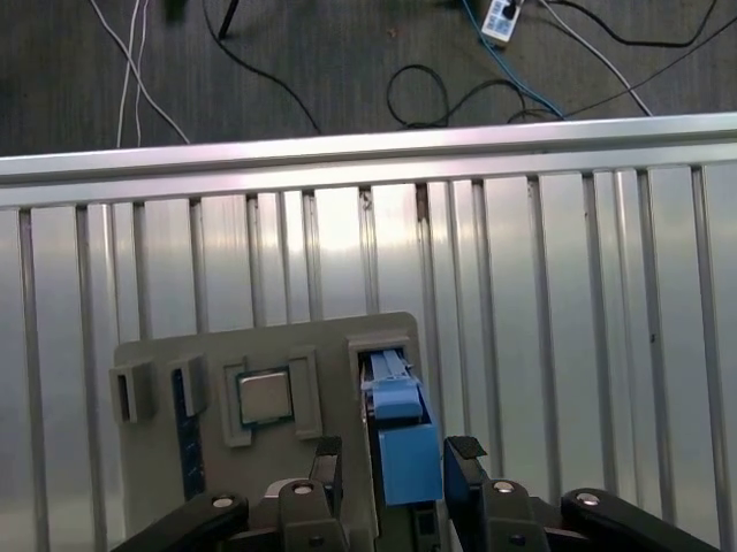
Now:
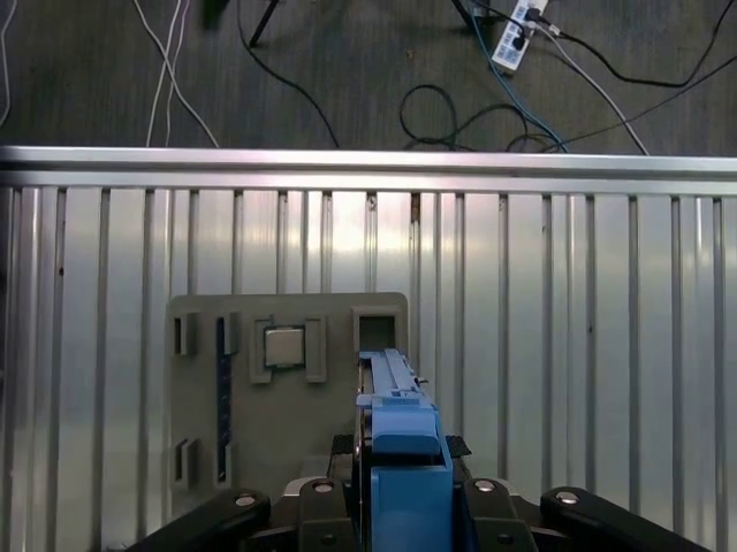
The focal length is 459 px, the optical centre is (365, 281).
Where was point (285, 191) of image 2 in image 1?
[254, 194]
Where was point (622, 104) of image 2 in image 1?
[625, 69]
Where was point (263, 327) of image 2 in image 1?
[234, 374]
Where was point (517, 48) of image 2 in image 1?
[508, 18]
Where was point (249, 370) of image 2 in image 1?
[222, 431]
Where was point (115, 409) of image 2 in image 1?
[61, 489]
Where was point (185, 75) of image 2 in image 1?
[152, 74]
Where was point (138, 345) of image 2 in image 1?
[84, 405]
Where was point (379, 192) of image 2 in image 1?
[374, 186]
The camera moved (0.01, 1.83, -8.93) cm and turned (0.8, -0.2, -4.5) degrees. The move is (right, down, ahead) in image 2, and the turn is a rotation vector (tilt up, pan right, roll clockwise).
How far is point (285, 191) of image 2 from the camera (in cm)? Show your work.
Same point in image 1: (254, 194)
Lens distortion: small
Without the rotation = (254, 194) rotated by (-0.8, 0.2, 4.5) degrees = (263, 192)
Shift in x = 263 − 285 = -22 px
Pixels from centre = 263 − 365 = -102 px
Depth = (focal length × move right − pixels from centre × move ahead) ÷ shift = (459 × 0.01 − (-102) × (-8.93)) ÷ (-22) = (4.59 − 910.86) ÷ (-22) = -906.27 ÷ (-22) = 41.2 cm
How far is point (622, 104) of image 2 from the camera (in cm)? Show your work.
Same point in image 1: (625, 69)
Lens distortion: small
Without the rotation = (625, 69) rotated by (-0.8, 0.2, 4.5) degrees = (641, 97)
Shift in x = 641 − 622 = 19 px
Pixels from centre = 641 − 365 = 276 px
Depth = (focal length × move right − pixels from centre × move ahead) ÷ shift = (459 × 0.01 − 276 × (-8.93)) ÷ 19 = (4.59 − (-2464.68)) ÷ 19 = 2469.27 ÷ 19 = 130.0 cm
